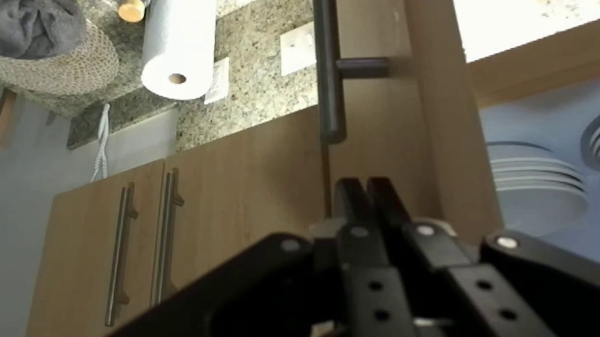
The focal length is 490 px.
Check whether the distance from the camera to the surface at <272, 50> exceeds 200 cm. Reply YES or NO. NO.
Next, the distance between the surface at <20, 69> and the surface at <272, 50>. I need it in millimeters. About 668 mm.
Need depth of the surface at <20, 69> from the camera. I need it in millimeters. About 1242 mm.
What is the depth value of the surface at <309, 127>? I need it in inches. About 24.8 in.
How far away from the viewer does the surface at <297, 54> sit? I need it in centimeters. About 107.4 cm.
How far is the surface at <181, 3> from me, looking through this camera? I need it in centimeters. About 105.6 cm.
